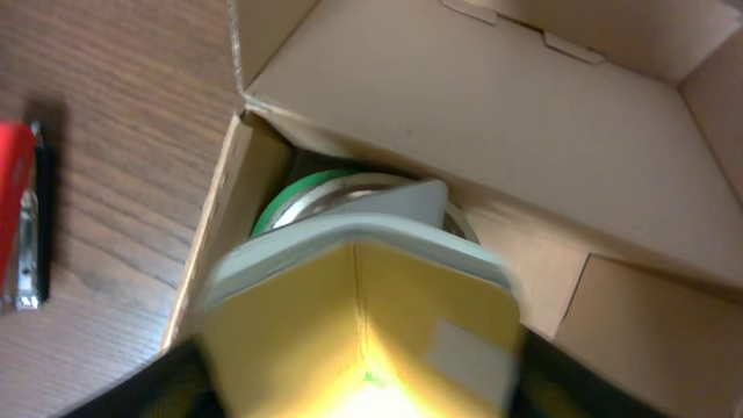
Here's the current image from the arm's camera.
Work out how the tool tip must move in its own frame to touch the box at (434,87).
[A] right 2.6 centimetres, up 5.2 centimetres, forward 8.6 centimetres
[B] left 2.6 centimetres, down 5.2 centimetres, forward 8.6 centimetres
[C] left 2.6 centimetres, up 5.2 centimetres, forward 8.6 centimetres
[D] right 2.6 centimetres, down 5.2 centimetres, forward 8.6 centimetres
[A] right 2.6 centimetres, up 5.2 centimetres, forward 8.6 centimetres
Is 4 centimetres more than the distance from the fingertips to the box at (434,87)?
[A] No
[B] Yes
[A] No
